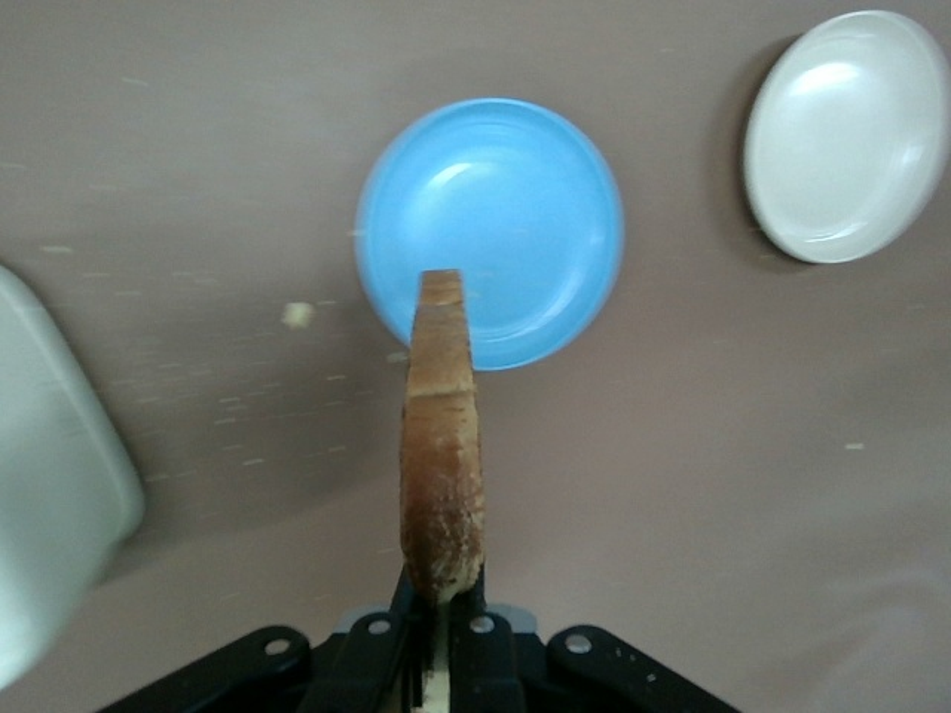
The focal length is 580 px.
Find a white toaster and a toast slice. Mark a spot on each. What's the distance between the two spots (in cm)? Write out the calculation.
White toaster: pixel (45, 507), depth: about 31.8 cm
Toast slice: pixel (445, 431), depth: about 12.3 cm
Gap across the image: about 24.4 cm
Depth gap = 31.8 - 12.3 = 19.5 cm
Distance = sqrt(gap across the image^2 + depth gap^2) = sqrt(24.4^2 + 19.5^2) = 31.2 cm
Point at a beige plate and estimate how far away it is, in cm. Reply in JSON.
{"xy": [847, 134], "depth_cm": 48.7}
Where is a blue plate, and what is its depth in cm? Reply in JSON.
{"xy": [491, 230], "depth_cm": 44.3}
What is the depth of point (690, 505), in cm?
57.6
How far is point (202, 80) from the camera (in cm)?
37.6
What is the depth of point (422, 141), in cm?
40.5
